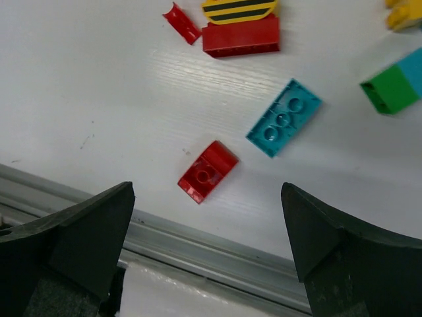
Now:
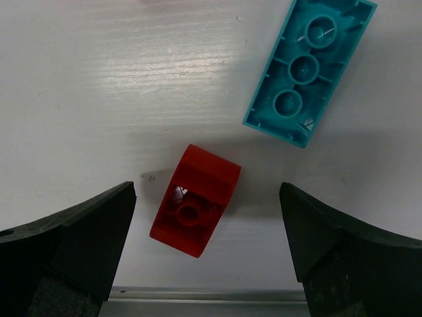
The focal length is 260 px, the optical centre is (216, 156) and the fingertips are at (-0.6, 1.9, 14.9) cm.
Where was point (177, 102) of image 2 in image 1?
[215, 115]
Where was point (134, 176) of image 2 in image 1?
[178, 148]
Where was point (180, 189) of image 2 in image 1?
[203, 161]
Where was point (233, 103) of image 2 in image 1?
[245, 125]
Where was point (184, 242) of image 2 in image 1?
[195, 192]
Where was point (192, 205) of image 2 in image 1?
[206, 172]
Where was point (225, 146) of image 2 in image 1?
[234, 146]
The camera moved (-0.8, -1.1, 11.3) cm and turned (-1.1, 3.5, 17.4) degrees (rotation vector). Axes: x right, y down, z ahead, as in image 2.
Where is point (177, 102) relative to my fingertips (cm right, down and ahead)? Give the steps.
Same point in image 1: (215, 115)
Lens distortion: small, but the parallax is too slight for a reliable depth
Depth ≈ 14.3 cm
Right of the camera = (x - centre x) · depth / focal length = (177 - 216) · 14.3 / 260 = -2.1 cm
Down from the camera = (y - centre y) · depth / focal length = (102 - 156) · 14.3 / 260 = -3.0 cm
From the fingertips = (right, down, depth) - fingertips = (-2.1, -3.0, 14.3) - (-0.6, 1.9, 14.9) = (-1.5, -4.9, -0.6) cm
Between the fingers? no
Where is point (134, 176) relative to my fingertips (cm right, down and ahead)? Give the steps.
Same point in image 1: (178, 148)
Lens distortion: small
Corrected for the turn = (178, 148) rotated by (1.1, -3.5, -17.4) degrees = (160, 157)
Disparity in x = 160 - 134 = 26 px
Pixels from centre = 160 - 216 = -56 px
Depth = (focal length · move right - pixels from centre · move ahead) / disparity = (260 · (-0.8) - (-56) · 11.3) / 26 = (-208 - (-632.8)) / 26 = 424.8 / 26 = 16.3 cm
Right of the camera = (x - centre x) · depth / focal length = (134 - 216) · 16.3 / 260 = -5.1 cm
Down from the camera = (y - centre y) · depth / focal length = (176 - 156) · 16.3 / 260 = 1.3 cm
From the fingertips = (right, down, depth) - fingertips = (-5.1, 1.3, 16.3) - (-0.6, 1.9, 14.9) = (-4.5, -0.6, 1.4) cm
Between the fingers? maybe
